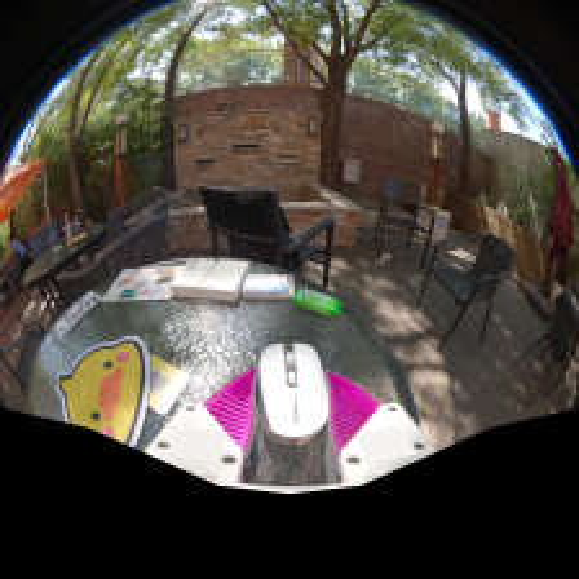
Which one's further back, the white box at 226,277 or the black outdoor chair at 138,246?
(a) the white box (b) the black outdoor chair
b
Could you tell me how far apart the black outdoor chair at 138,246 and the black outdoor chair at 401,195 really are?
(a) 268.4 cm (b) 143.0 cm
a
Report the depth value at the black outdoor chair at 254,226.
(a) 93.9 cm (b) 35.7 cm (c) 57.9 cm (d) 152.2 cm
a
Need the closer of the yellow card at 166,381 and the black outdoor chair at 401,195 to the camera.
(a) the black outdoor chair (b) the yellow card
b
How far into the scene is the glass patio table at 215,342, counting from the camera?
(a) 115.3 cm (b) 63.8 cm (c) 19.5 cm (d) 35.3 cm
d
